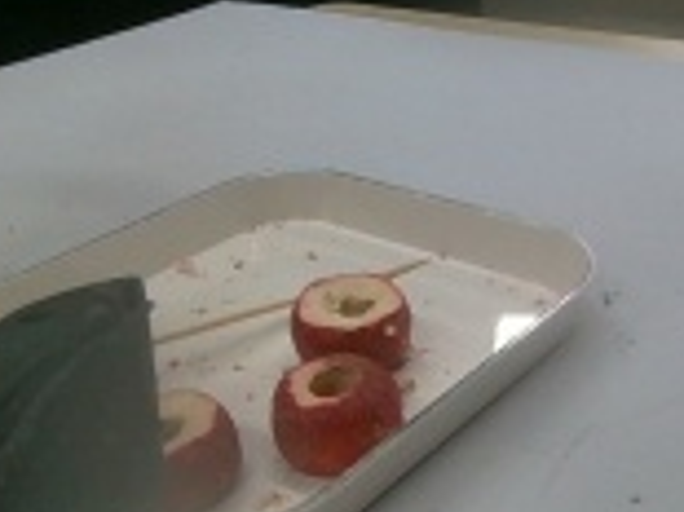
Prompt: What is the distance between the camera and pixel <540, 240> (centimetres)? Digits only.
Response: 28.1

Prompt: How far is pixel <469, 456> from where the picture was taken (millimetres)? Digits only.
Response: 221

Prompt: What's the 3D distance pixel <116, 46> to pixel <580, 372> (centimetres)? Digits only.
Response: 47.1

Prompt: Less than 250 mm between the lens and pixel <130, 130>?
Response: No

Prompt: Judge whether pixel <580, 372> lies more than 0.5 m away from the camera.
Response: No

